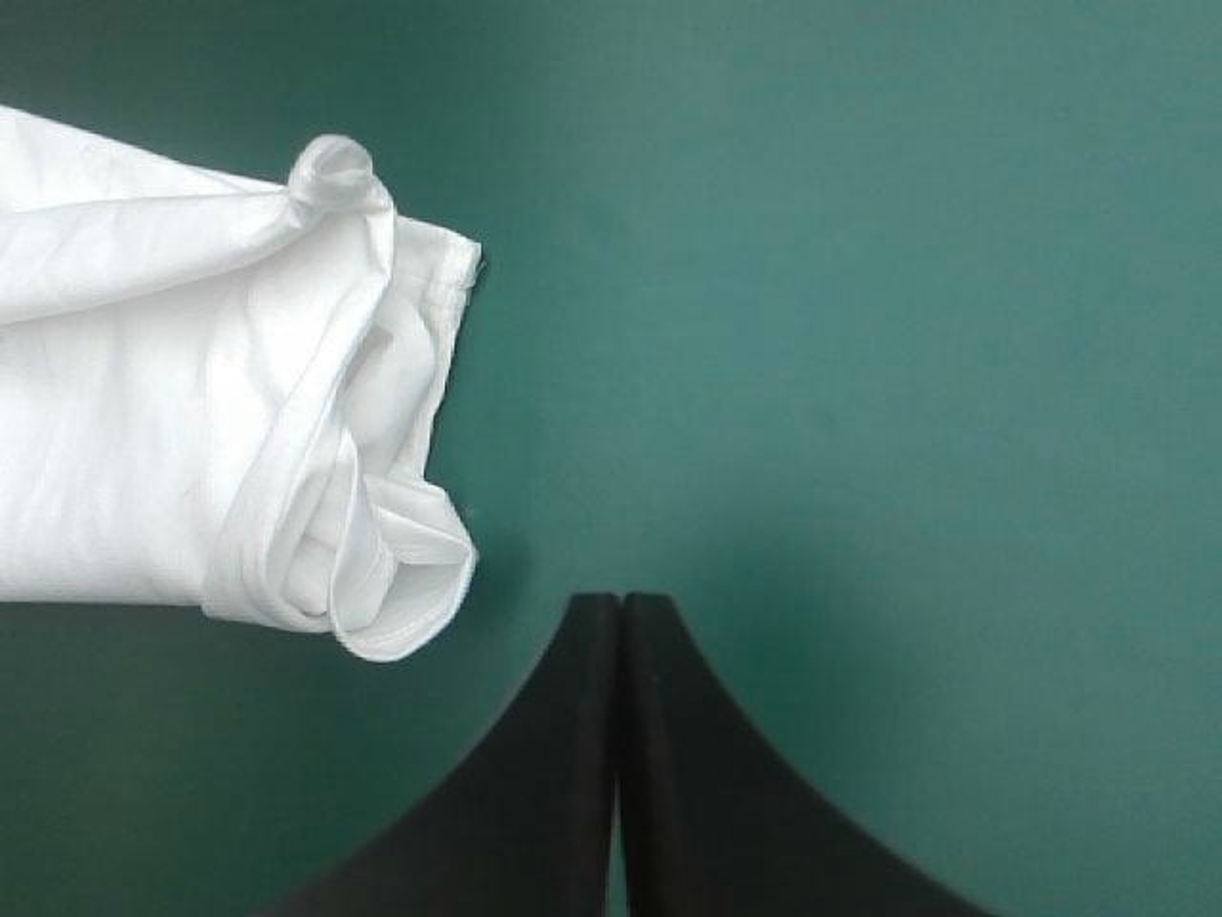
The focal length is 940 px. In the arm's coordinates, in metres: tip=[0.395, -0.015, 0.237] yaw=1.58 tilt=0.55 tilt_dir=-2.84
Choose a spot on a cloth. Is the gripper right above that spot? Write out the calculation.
Cloth: at (226, 344)
Where the gripper would land: (702, 614)
Error right in the picture ≈ -0.157 m
Error up in the picture ≈ 0.083 m
Picture right, in the arm's axes = (cos(yaw), sin(yaw)) = (cos(1.58), sin(1.58)) = (-0.009, 1.000)
Picture up, in the arm's axes = (-sin(yaw), cos(yaw)) = (-1.000, -0.009)
Move = error right × picture right + error up × picture up = -0.157 × (-0.009, 1.000) + 0.083 × (-1.000, -0.009) = (-0.082, -0.158) m
New position = tip + move = (0.395, -0.015) + (-0.082, -0.158) = (0.313, -0.173) m
Length of the move = √((-0.082)² + (-0.158)²) = 0.178 m
Lined up (within 0.02 m)? 0.178 ≥ 0.02, so no
